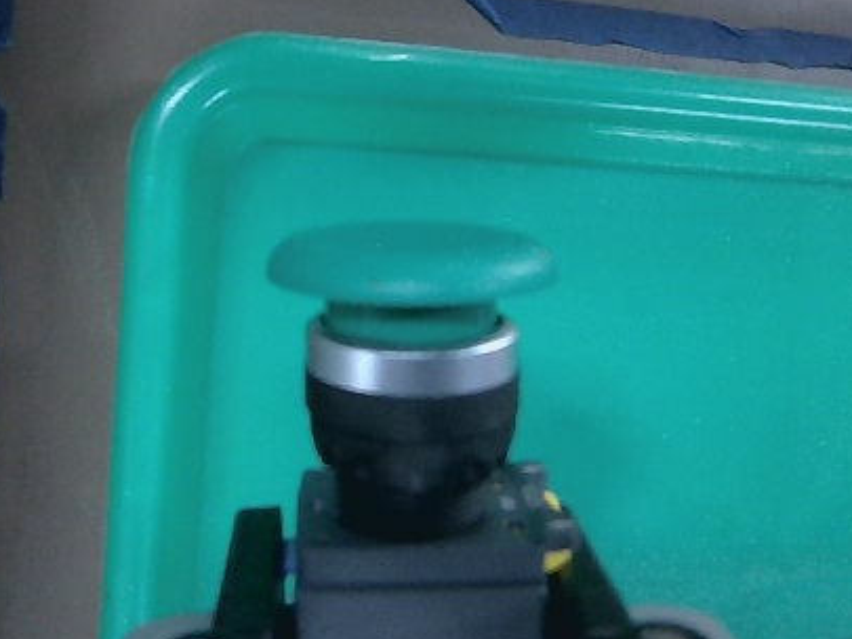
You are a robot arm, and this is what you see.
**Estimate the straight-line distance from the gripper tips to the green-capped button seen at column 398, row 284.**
5.8 centimetres

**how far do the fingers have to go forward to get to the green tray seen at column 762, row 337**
9.4 centimetres

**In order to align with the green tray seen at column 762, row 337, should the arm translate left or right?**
right

